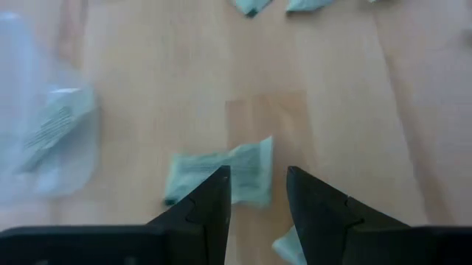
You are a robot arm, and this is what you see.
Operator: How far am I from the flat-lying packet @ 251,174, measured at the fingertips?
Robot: About 0.4 centimetres
